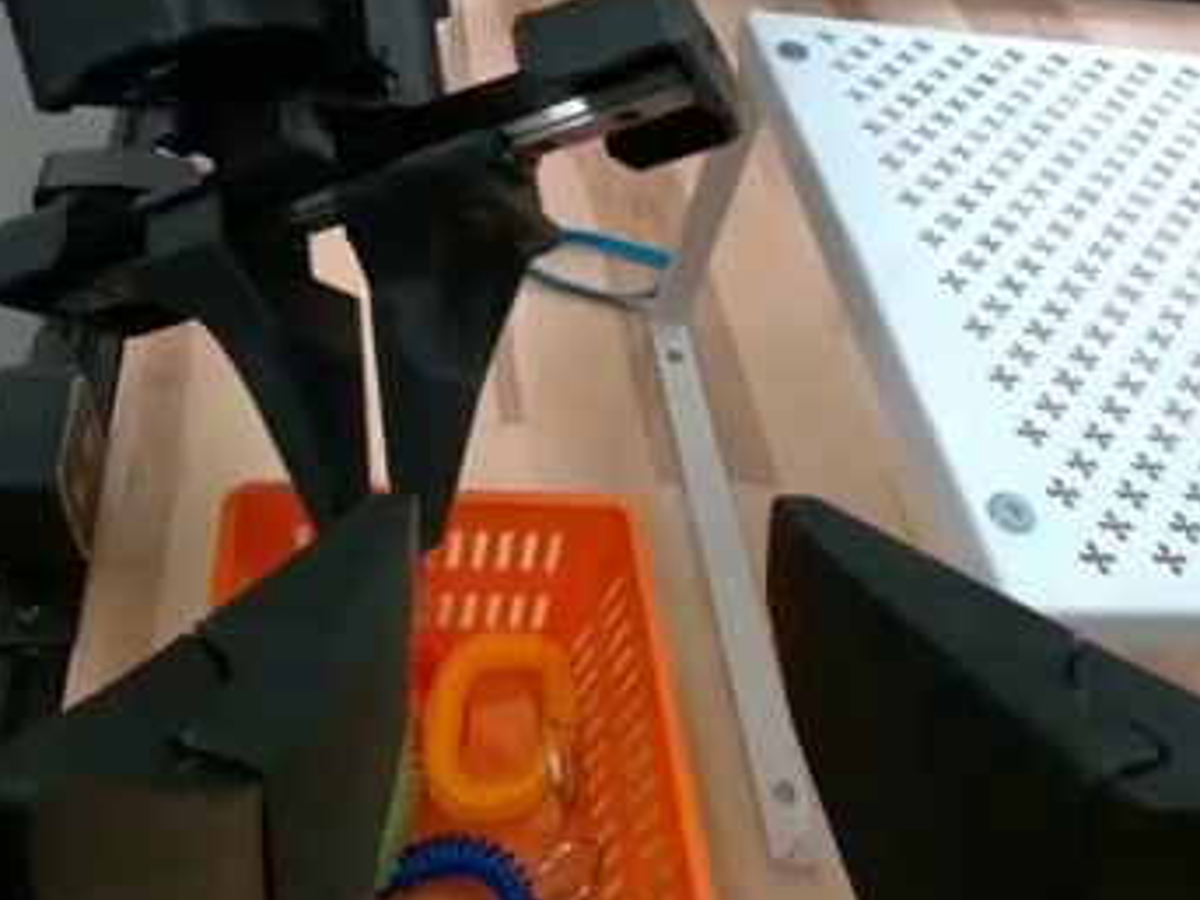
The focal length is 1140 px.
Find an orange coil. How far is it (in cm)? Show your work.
Position in the image: (474, 796)
Opposite edges: (500, 632), (500, 817)
Apparent size = 817 - 632 = 185 px
Physical size ≈ 5.0 cm
Depth = focal length * physical size / apparent size = 1140 * 5.0 / 185 = 30.8 cm
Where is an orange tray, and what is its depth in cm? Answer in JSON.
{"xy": [537, 565], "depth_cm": 32.3}
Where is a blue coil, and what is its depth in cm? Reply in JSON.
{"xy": [442, 859], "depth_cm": 28.7}
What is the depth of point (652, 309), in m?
0.454
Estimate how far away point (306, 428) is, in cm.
24.8
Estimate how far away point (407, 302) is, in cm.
24.2
